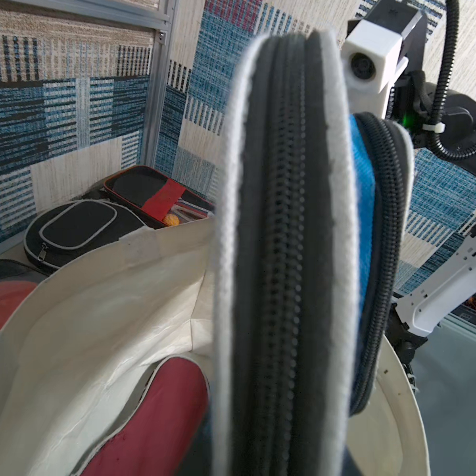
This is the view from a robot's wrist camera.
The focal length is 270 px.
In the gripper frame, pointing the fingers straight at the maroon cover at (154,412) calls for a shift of 0.132 m left and 0.232 m down.
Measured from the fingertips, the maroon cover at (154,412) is 0.296 m away.
